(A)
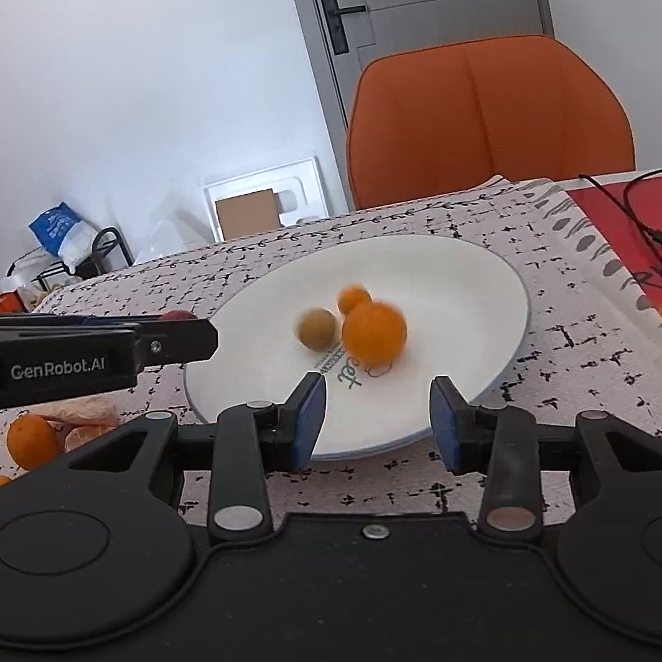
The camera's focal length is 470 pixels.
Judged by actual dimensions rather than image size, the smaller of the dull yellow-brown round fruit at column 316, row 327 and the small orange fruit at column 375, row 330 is the dull yellow-brown round fruit.
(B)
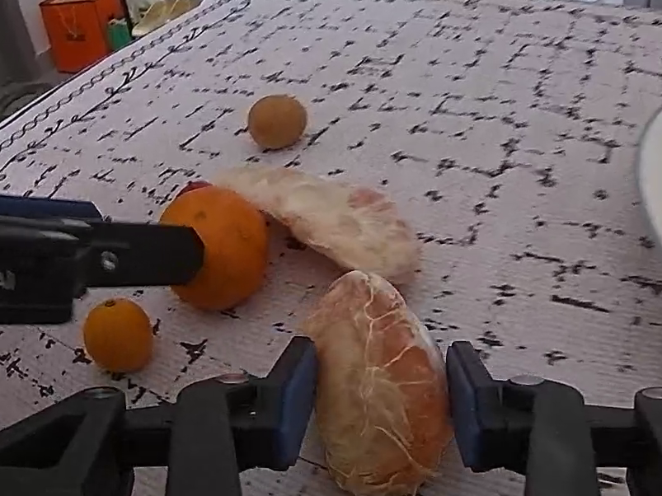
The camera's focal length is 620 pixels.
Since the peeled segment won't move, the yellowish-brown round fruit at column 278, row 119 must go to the right in the image to meet it.
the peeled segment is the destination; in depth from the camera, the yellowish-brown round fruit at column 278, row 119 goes closer
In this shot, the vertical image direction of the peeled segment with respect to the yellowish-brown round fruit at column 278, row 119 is down.
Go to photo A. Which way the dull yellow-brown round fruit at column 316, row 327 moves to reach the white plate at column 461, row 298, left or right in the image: right.
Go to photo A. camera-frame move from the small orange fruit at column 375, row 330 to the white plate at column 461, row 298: 0.06 meters to the right, 0.02 meters up and 0.04 meters forward
